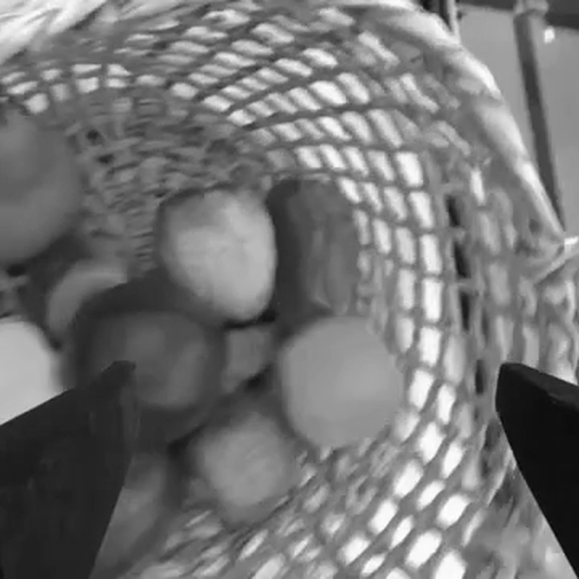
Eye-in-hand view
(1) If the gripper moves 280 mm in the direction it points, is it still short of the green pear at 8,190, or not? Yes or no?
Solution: No
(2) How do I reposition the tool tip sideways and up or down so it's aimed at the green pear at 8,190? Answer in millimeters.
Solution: Left 149 mm, up 12 mm
